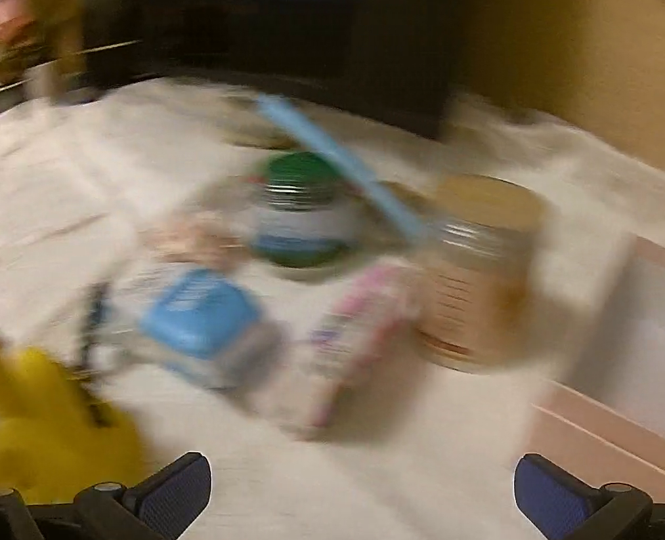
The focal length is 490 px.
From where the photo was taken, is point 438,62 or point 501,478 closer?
point 501,478

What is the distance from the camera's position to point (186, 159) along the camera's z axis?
493mm

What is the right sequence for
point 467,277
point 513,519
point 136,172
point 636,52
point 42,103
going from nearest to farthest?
point 513,519 < point 467,277 < point 636,52 < point 136,172 < point 42,103

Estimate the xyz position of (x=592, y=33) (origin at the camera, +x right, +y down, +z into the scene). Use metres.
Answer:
(0.249, -0.248, 0.394)

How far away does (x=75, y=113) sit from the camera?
2.451ft

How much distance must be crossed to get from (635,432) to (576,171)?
0.953ft

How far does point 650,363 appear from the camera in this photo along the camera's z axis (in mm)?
296

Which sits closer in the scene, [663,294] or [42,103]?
[663,294]

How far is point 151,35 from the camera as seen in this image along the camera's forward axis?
31.78 inches

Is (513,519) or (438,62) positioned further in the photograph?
(438,62)

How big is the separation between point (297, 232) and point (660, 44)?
1.231 feet

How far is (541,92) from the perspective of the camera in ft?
1.539

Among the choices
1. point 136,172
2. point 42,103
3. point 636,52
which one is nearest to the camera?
point 636,52

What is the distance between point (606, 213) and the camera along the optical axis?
15.06 inches

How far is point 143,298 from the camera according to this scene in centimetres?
28.2

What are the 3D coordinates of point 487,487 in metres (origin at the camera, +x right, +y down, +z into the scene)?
(0.080, 0.110, 0.223)

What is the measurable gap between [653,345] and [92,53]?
3.603ft

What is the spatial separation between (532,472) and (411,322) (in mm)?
217

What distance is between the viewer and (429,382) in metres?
0.287

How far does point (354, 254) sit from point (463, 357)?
0.132 m

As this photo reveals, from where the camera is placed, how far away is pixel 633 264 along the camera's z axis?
31.8cm

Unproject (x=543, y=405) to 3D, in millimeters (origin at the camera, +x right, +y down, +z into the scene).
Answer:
(97, 61, 204)

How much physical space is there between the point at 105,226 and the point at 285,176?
21.1cm
